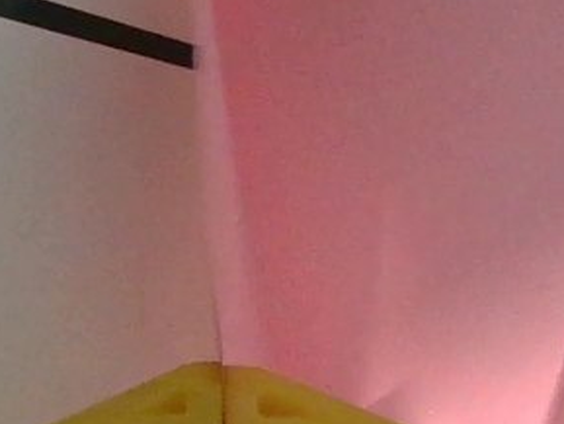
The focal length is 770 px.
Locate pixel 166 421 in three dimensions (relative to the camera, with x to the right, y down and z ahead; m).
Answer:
(-0.012, 0.021, 0.078)

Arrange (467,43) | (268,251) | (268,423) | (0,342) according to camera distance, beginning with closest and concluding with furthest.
1. (268,423)
2. (0,342)
3. (268,251)
4. (467,43)

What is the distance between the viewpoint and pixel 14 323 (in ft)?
0.329

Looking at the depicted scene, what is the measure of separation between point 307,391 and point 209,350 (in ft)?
0.144

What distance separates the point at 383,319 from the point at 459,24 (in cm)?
6.9

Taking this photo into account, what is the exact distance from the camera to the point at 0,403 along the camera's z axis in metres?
0.100

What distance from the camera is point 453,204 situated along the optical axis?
18.1 centimetres

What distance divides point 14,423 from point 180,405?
32 millimetres

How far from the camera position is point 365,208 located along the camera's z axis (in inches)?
6.09

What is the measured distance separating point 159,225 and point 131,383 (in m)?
0.024

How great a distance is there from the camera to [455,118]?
7.01 inches

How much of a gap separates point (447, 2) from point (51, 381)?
4.70 inches

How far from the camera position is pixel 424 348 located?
0.175 metres

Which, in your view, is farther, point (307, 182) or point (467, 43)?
point (467, 43)

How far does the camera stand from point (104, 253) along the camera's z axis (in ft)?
0.362

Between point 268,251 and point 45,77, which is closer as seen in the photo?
point 45,77

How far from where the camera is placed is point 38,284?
10.2 cm

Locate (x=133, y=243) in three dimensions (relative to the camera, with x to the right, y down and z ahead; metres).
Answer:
(-0.022, 0.005, 0.114)

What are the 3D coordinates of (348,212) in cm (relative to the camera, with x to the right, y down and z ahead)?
(1.2, 0.0, 15.1)

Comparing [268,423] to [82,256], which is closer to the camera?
[268,423]

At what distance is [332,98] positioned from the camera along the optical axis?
0.473 ft

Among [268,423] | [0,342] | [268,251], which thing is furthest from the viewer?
[268,251]
